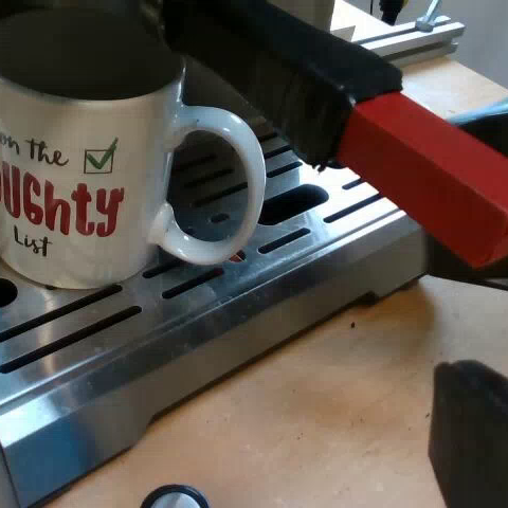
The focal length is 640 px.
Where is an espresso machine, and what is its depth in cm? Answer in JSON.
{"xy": [66, 373], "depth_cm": 25.4}
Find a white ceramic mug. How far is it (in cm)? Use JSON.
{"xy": [85, 115], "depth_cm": 22.5}
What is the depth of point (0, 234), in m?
0.280
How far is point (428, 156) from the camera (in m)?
0.142
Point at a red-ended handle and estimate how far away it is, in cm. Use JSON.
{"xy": [449, 180], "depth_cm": 13.9}
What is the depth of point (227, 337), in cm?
29.2
